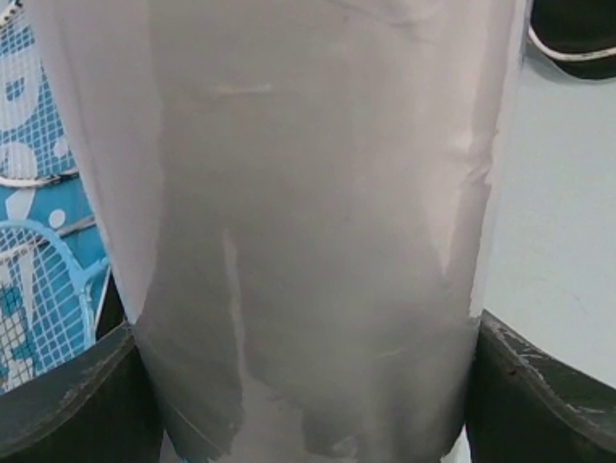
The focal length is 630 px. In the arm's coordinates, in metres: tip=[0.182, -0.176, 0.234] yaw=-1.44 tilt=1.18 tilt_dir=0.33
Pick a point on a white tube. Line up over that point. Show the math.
White tube: pixel (280, 31)
Going straight down, the gripper lands at: (319, 318)
Offset right in the image ≈ 0.038 m (as if seen from straight overhead; perspective puts the point's pixel left of the landing spot)
Offset up in the image ≈ 0.018 m
Image right, in the arm's axes = (cos(yaw), sin(yaw)) = (cos(-1.44), sin(-1.44)) = (0.130, -0.991)
Image up, in the arm's axes = (-sin(yaw), cos(yaw)) = (0.991, 0.130)
Move = offset right × image right + offset up × image up = 0.038 × (0.130, -0.991) + 0.018 × (0.991, 0.130) = (0.023, -0.035) m
Goal = tip + move = (0.182, -0.176) + (0.023, -0.035) = (0.205, -0.211) m
Distance to move = √(0.023² + (-0.035)²) = 0.042 m
Lined up already (within 0.02 m)? 0.042 ≥ 0.02, so no
